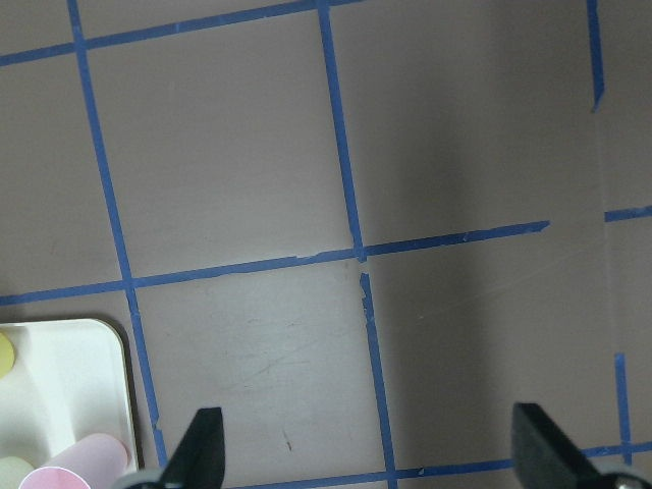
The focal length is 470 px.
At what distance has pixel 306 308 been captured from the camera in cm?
47.8

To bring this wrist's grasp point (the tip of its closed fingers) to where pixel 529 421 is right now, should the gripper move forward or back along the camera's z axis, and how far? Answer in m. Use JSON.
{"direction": "back", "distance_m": 0.026}

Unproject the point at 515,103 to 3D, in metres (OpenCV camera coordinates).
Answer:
(0.176, -0.135, 0.444)

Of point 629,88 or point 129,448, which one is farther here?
point 129,448

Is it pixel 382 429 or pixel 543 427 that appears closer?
pixel 543 427

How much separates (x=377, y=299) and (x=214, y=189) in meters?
0.195

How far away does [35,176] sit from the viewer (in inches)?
18.73

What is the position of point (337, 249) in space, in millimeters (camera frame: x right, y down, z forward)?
(9, 3, 469)

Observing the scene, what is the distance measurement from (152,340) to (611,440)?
48.2 cm

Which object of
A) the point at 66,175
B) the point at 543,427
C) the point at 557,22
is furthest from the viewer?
the point at 66,175

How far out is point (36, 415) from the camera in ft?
1.653

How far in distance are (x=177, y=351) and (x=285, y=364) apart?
0.371 ft

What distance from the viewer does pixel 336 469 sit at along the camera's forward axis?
0.497 meters

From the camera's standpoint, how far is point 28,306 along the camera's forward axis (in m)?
0.493

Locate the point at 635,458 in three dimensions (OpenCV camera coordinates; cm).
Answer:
(31.2, 21.7, 47.9)

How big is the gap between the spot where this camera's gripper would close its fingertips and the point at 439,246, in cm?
32.3

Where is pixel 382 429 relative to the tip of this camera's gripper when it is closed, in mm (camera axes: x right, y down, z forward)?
(43, 132, 329)

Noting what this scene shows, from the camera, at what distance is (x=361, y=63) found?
44.7cm

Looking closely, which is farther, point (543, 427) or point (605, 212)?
point (605, 212)

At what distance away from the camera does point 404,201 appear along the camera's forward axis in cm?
46.0

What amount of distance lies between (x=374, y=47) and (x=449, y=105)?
0.294ft

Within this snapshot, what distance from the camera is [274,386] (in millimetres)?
490

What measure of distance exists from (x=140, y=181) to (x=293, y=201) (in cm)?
15.5

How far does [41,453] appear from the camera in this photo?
509mm

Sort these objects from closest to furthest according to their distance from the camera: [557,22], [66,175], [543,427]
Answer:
[543,427] < [557,22] < [66,175]

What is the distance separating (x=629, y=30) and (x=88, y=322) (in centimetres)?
59.6

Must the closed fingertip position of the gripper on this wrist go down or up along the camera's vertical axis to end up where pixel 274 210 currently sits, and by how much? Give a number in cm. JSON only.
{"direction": "up", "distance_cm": 9.3}
